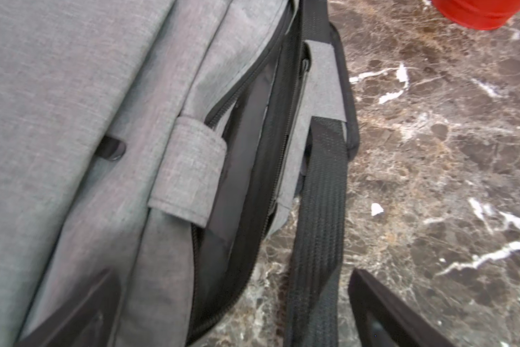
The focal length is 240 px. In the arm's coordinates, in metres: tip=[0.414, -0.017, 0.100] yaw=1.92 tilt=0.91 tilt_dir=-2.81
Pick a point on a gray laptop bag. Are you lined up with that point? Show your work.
Gray laptop bag: pixel (128, 106)
Going straight down, the gripper lands at: (230, 273)
Error right in the picture ≈ -0.051 m
Error up in the picture ≈ 0.068 m
Picture right, in the arm's axes = (cos(yaw), sin(yaw)) = (cos(1.92), sin(1.92)) = (-0.342, 0.940)
Picture up, in the arm's axes = (-sin(yaw), cos(yaw)) = (-0.940, -0.342)
Move = error right * picture right + error up * picture up = -0.051 * (-0.342, 0.940) + 0.068 * (-0.940, -0.342) = (-0.046, -0.071) m
Target = tip + move = (0.414, -0.017) + (-0.046, -0.071) = (0.368, -0.088) m
Length of the move = sqrt((-0.046)^2 + (-0.071)^2) = 0.085 m
Lined up (within 0.02 m)? 0.085 >= 0.02, so no
